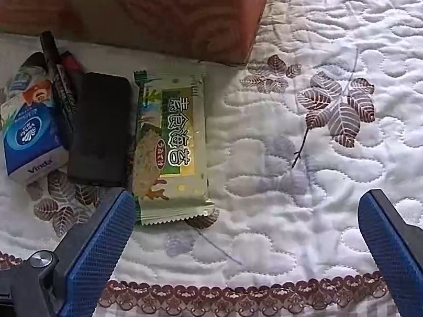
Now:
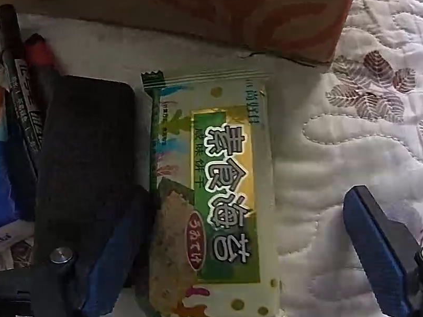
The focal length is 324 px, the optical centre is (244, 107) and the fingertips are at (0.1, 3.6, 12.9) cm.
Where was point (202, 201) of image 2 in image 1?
[165, 134]
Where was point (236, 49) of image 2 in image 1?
[190, 59]
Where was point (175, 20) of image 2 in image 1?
[156, 43]
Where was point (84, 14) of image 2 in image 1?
[98, 40]
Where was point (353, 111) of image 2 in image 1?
[255, 89]
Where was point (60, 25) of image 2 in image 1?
[82, 46]
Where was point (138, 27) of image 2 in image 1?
[133, 47]
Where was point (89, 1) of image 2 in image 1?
[103, 31]
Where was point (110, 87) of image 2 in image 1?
[115, 79]
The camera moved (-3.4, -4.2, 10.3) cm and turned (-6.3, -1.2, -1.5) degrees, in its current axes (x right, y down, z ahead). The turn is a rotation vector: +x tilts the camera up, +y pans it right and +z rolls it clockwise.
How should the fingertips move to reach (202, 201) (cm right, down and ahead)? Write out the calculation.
Same point in image 1: (165, 134)
Lens distortion: small
Corrected for the turn = (165, 134) rotated by (6.3, 1.2, 1.5) degrees = (172, 96)
Parallax in y = 96 - 201 = -105 px
Pixels from centre = 96 - 107 = -11 px
Depth = (focal length * move down - pixels from centre * move ahead) / parallax = (324 * (-4.2) - (-11) * 10.3) / (-105) = (-1360.8 - (-113.3)) / (-105) = -1247.5 / (-105) = 11.9 cm
Right of the camera ~ -1.6 cm
Down from the camera ~ 3.6 cm
From the fingertips = (right, down, depth) - fingertips = (-1.6, 3.6, 11.9) - (0.1, 3.6, 12.9) = (-1.7, 0.0, -1.0) cm
Between the fingers? yes
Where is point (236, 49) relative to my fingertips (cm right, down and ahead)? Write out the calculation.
Same point in image 1: (190, 59)
Lens distortion: small
Corrected for the turn = (190, 59) rotated by (6.3, 1.2, 1.5) degrees = (198, 21)
Parallax in x = 198 - 236 = -38 px
Pixels from centre = 198 - 244 = -46 px
Depth = (focal length * move right - pixels from centre * move ahead) / parallax = (324 * (-3.4) - (-46) * 10.3) / (-38) = (-1101.6 - (-473.8)) / (-38) = -627.8 / (-38) = 16.5 cm
Right of the camera = (x - centre x) * depth / focal length = (236 - 244) * 16.5 / 324 = -0.4 cm
Down from the camera = (y - centre y) * depth / focal length = (49 - 107) * 16.5 / 324 = -3.0 cm
From the fingertips = (right, down, depth) - fingertips = (-0.4, -3.0, 16.5) - (0.1, 3.6, 12.9) = (-0.5, -6.6, 3.6) cm
Between the fingers? no
